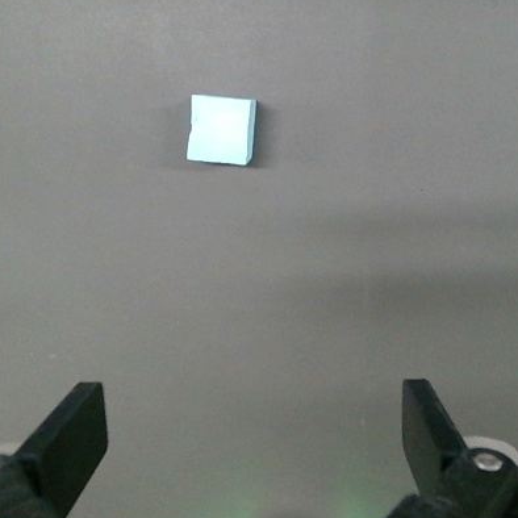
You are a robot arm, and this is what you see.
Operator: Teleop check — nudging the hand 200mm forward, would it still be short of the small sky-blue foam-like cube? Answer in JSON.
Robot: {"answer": true}
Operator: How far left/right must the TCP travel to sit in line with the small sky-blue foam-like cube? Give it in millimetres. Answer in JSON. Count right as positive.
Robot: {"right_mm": -57}
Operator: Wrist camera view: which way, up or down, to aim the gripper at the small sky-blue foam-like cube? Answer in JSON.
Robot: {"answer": "up"}
